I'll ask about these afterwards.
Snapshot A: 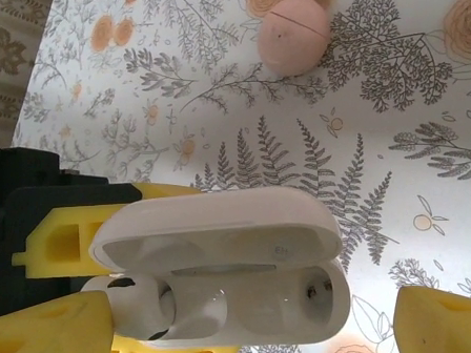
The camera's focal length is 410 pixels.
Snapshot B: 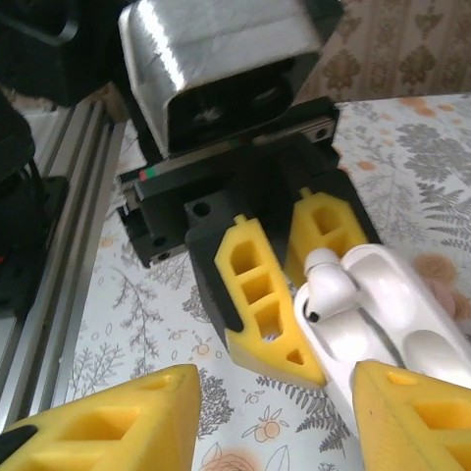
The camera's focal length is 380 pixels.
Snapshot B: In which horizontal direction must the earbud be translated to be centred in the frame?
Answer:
left
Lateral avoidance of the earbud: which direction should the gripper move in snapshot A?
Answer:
right
